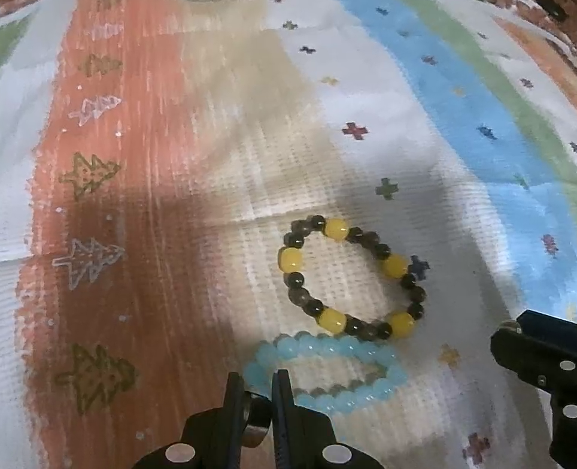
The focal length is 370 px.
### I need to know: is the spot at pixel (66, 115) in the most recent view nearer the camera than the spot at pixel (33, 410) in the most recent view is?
No.

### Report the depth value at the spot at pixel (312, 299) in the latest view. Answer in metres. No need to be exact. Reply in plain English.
Seen from the camera, the spot at pixel (312, 299) in the latest view lies at a depth of 0.20 m.

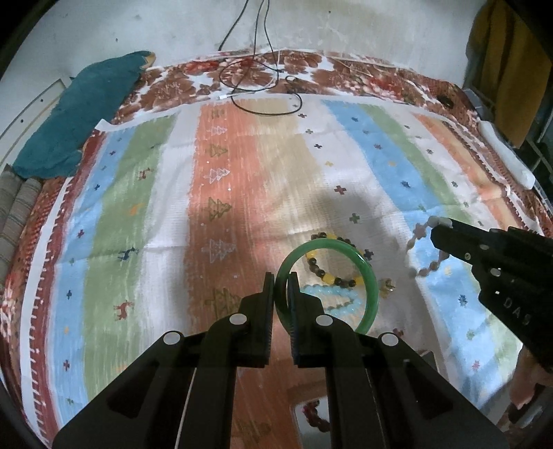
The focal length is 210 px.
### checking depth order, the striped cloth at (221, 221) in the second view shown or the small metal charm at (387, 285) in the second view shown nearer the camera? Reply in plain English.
In the depth comparison of the striped cloth at (221, 221) in the second view shown and the small metal charm at (387, 285) in the second view shown, the closer one is the small metal charm.

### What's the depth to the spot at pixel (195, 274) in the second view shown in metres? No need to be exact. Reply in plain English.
Seen from the camera, the spot at pixel (195, 274) in the second view shown lies at a depth of 0.23 m.

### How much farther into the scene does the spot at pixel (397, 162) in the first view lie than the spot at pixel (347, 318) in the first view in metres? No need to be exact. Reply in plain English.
The range offset of the spot at pixel (397, 162) in the first view beyond the spot at pixel (347, 318) in the first view is 0.06 m.

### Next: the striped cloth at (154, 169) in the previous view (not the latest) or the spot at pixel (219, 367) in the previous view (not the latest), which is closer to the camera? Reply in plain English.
Between the spot at pixel (219, 367) in the previous view (not the latest) and the striped cloth at (154, 169) in the previous view (not the latest), the nearer to the camera turns out to be the spot at pixel (219, 367) in the previous view (not the latest).

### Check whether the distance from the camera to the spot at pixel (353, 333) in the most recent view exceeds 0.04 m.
Yes.

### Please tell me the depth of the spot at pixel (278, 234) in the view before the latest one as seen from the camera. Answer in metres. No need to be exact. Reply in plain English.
By my estimate, the spot at pixel (278, 234) in the view before the latest one is 0.21 m from the camera.

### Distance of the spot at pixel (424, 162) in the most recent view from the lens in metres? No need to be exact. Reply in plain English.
The spot at pixel (424, 162) in the most recent view has a depth from the camera of 0.40 m.

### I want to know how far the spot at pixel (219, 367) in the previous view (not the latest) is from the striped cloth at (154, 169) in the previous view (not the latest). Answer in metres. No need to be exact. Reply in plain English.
The vector from the spot at pixel (219, 367) in the previous view (not the latest) to the striped cloth at (154, 169) in the previous view (not the latest) has a length of 0.13 m.

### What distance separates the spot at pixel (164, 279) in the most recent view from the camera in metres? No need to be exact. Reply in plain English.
Seen from the camera, the spot at pixel (164, 279) in the most recent view lies at a depth of 0.23 m.

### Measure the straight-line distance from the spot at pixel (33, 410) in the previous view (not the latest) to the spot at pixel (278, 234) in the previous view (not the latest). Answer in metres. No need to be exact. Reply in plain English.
distance from the spot at pixel (33, 410) in the previous view (not the latest) to the spot at pixel (278, 234) in the previous view (not the latest) is roughly 0.17 m

